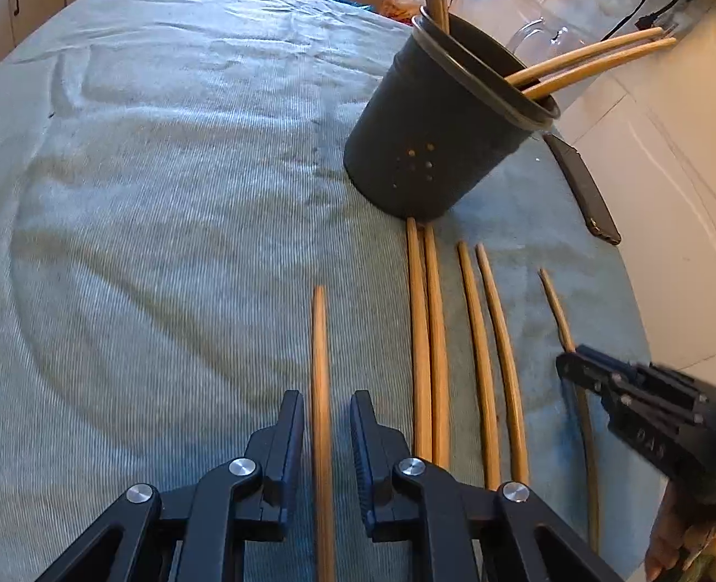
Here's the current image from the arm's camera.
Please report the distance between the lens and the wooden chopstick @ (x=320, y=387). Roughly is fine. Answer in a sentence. It's about 13 cm away.
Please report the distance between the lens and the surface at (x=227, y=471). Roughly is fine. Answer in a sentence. It's about 7 cm away.
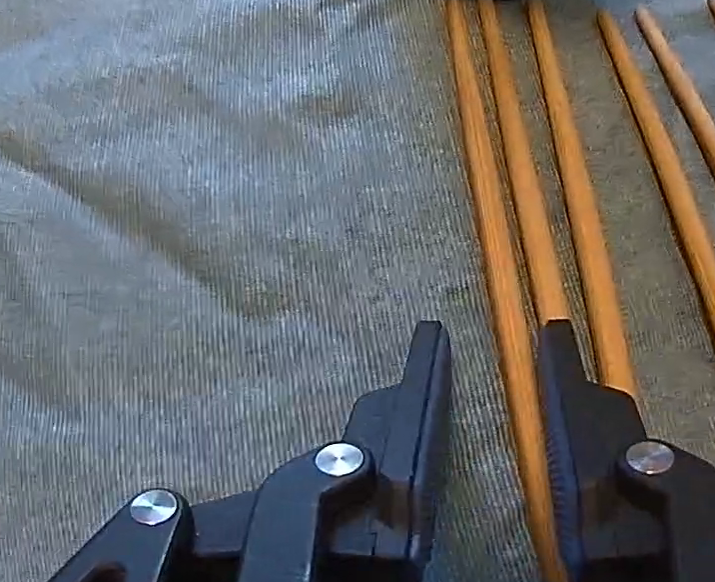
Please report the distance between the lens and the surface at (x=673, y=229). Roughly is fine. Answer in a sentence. It's about 15 cm away.
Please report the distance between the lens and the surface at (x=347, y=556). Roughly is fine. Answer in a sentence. It's about 7 cm away.
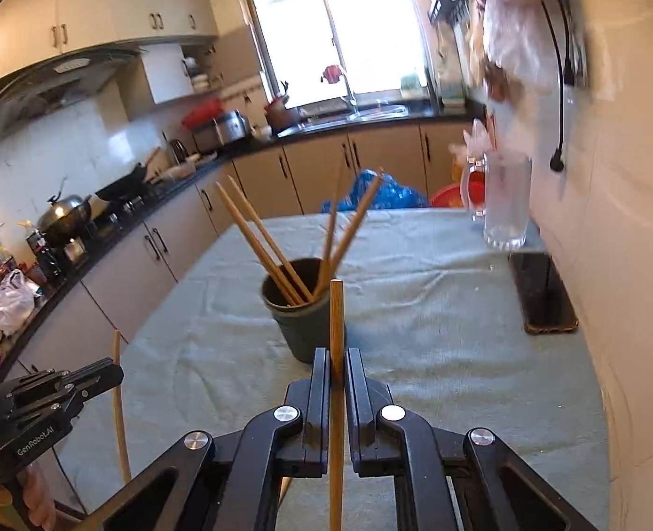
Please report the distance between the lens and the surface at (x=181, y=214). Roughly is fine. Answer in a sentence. It's about 126 cm away.
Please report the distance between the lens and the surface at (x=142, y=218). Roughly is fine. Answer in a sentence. It's about 104 cm away.
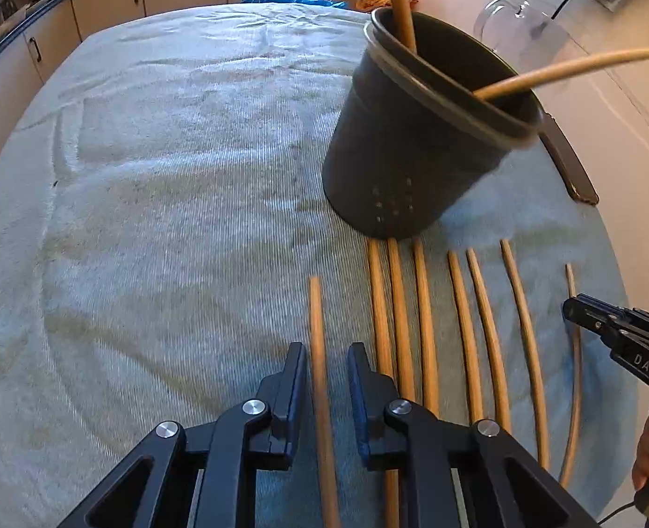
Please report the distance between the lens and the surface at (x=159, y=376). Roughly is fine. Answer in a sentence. It's about 11 cm away.
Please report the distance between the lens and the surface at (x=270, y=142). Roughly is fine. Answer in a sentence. It's about 17 cm away.
